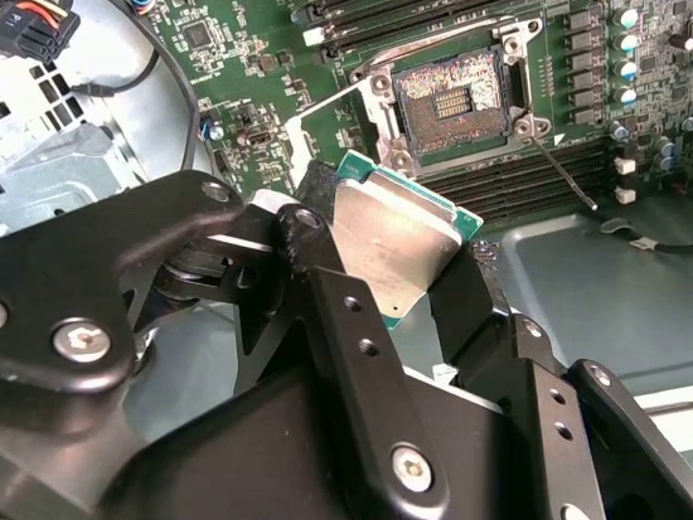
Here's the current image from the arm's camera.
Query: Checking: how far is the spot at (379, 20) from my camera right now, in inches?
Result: 9.8 in
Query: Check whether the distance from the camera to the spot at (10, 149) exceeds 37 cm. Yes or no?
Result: No
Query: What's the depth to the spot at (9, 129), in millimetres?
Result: 234 mm
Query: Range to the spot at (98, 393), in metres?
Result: 0.062 m
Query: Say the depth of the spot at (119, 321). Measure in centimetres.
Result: 7.1 cm
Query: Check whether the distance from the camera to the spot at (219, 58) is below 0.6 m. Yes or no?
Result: Yes
